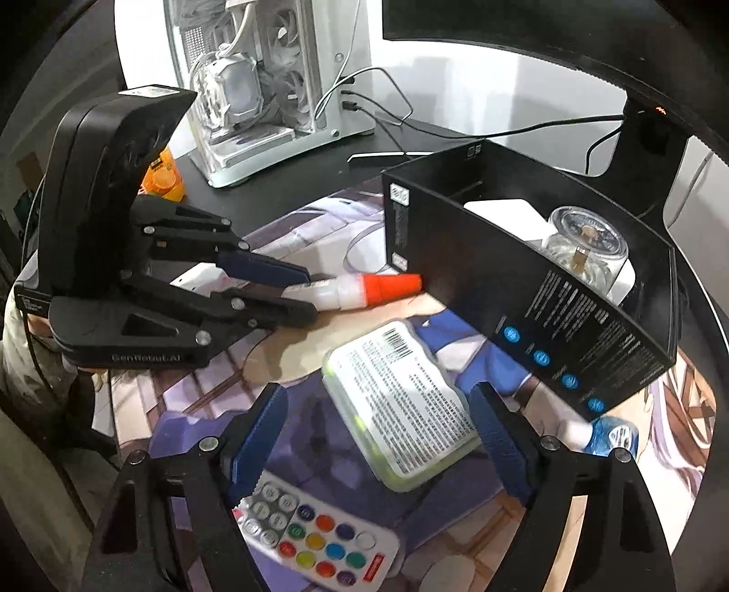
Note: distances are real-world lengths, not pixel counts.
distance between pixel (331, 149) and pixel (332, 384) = 365 mm
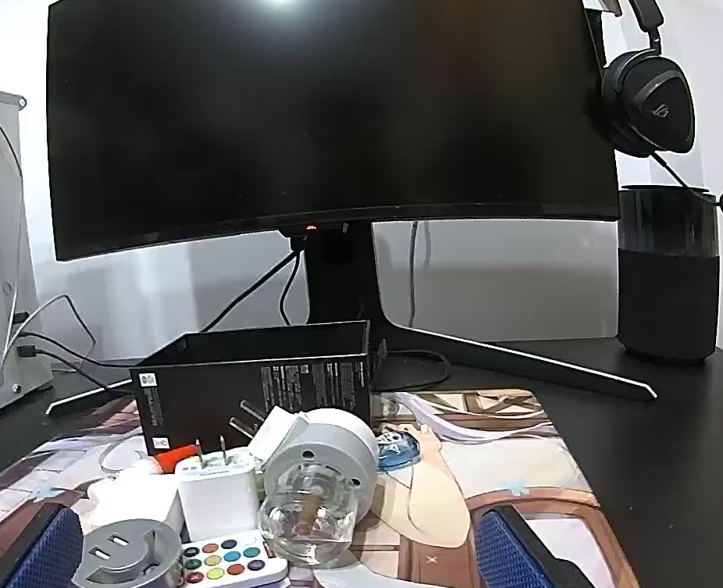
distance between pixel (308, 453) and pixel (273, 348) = 208 mm
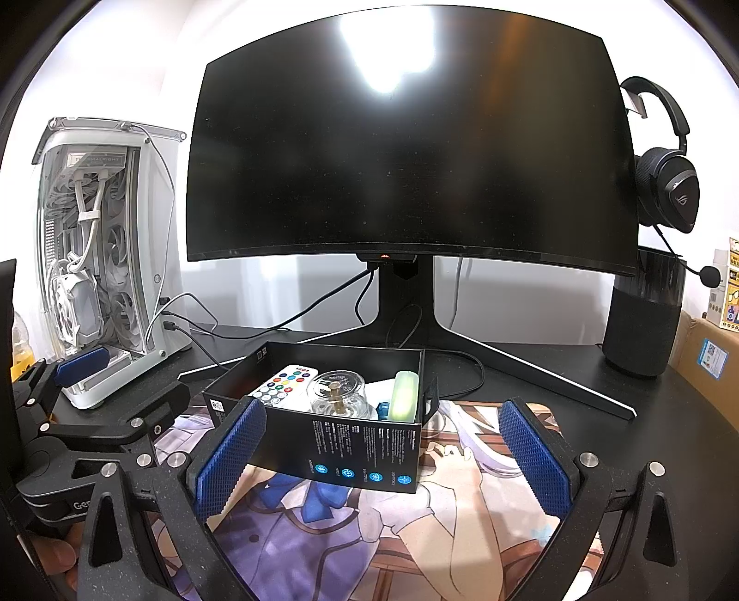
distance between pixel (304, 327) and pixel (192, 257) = 400 mm
